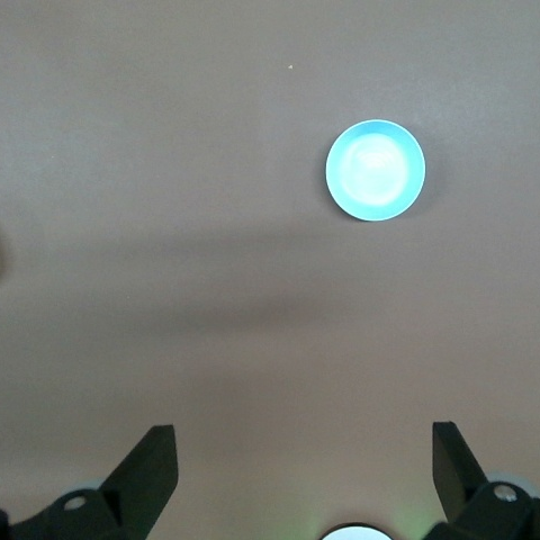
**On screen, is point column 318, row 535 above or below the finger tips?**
below

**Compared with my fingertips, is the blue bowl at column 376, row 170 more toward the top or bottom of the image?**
top

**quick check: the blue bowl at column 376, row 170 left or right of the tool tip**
right

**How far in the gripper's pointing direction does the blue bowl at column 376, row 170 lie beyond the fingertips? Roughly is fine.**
0.42 m

